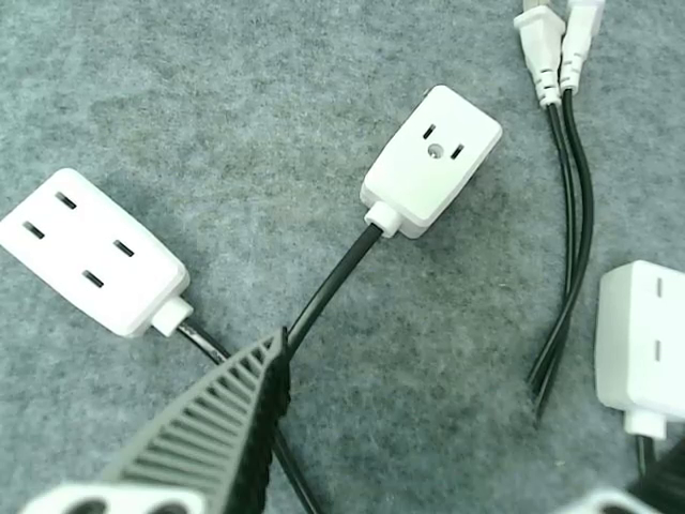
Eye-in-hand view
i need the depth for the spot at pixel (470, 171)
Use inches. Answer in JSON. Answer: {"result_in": 6.2}
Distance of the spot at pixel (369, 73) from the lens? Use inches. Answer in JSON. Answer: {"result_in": 7.3}
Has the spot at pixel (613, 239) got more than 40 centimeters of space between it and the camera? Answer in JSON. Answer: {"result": false}
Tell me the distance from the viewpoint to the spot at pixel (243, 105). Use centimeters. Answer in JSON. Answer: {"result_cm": 17.6}
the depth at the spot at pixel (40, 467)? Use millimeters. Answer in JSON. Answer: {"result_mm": 140}
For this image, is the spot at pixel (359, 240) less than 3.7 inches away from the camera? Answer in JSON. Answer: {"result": false}
